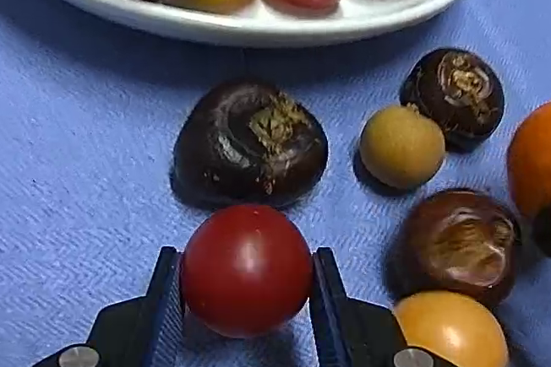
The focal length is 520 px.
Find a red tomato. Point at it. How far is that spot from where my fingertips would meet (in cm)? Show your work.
Where the fingertips would meet: pixel (246, 266), depth ≈ 13.1 cm
Red tomato: pixel (246, 271), depth ≈ 10.7 cm
Forward = object depth - fingertip depth = 10.7 - 13.1 = -2.4 cm
Right of the fingertips ≈ 0.0 cm
Down from the fingertips ≈ -0.5 cm
Distance = √(forward² + right² + down²) = √((-2.4)² + 0.0² + (-0.5)²) = 2.5 cm
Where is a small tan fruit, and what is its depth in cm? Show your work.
Position in the image: (402, 146)
Edge pixels: (374, 187), (423, 115)
Span in pixels = √((423 - 374)² + (187 - 115)²) = 87 px
Real span ≈ 2.9 cm
Distance = focal length · real span / span in pixels = 520 · 2.9 / 87 = 17.3 cm
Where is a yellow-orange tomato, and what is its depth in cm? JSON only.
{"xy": [453, 334], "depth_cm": 11.6}
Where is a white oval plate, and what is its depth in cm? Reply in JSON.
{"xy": [415, 18], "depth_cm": 17.4}
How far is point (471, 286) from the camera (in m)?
0.13
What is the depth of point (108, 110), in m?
0.17
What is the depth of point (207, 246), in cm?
11.1
